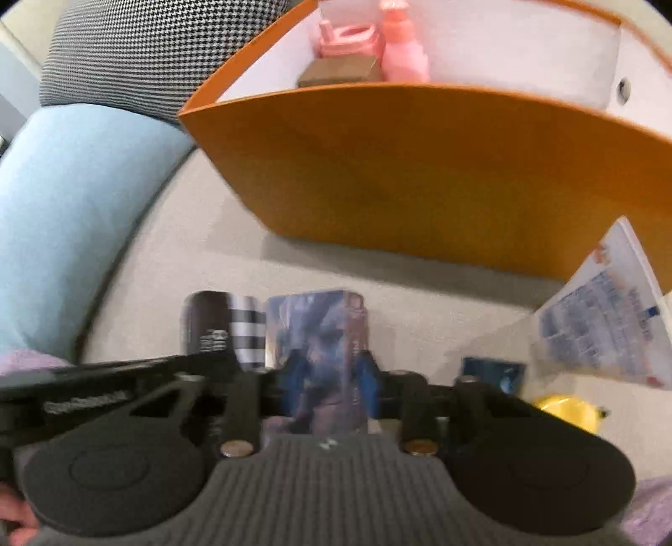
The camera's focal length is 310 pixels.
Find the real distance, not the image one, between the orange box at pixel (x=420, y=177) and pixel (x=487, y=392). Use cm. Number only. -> 9.0
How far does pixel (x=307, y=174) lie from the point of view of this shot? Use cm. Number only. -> 14.6
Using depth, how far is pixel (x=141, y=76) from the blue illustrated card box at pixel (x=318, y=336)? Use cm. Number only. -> 34.2
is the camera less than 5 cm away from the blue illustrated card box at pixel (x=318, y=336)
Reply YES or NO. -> NO
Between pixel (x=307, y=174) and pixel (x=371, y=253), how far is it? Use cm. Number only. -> 8.0
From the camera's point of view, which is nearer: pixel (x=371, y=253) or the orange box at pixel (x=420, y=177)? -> orange box at pixel (x=420, y=177)
